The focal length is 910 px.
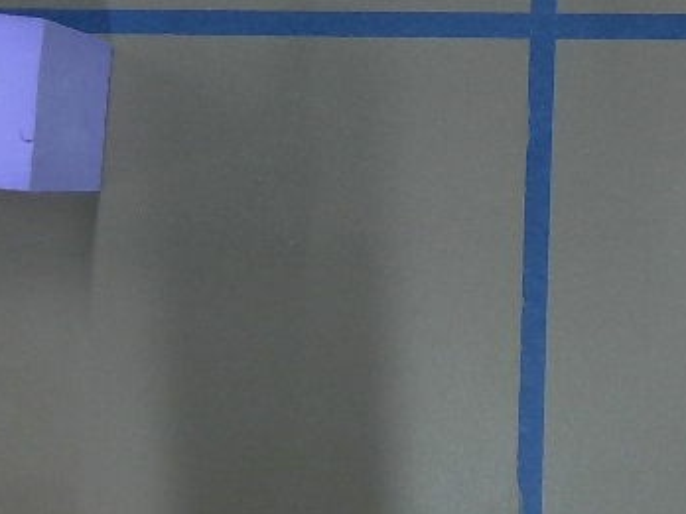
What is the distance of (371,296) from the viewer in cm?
36.5

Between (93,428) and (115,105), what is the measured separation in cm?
13.2

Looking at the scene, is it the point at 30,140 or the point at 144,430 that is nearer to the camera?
the point at 30,140

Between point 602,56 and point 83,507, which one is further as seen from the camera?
point 83,507

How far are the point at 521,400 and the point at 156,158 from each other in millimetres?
176

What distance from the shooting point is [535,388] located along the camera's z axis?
1.177 feet

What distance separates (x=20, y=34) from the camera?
31.5 centimetres

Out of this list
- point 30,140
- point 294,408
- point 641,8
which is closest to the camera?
point 30,140

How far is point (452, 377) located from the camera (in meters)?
0.363

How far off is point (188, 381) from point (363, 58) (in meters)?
0.149

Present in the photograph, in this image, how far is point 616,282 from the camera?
352 mm

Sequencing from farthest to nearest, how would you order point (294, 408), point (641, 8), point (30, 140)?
point (294, 408) > point (641, 8) > point (30, 140)

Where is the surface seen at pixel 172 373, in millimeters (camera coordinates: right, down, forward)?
(-69, 47, 378)

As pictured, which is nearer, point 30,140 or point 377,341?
point 30,140

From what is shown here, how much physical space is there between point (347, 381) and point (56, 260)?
0.129 m

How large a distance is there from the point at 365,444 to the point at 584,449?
8.6cm

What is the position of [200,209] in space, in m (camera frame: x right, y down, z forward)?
(-0.058, -0.019, 0.372)

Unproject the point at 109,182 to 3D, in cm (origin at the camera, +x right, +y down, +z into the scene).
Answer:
(-9.5, -3.1, 37.6)

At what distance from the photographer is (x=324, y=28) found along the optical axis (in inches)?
14.18

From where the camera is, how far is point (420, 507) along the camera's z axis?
0.368m

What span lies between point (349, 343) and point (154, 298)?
8.2cm

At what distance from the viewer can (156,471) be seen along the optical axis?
0.382 metres

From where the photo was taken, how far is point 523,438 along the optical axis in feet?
1.183
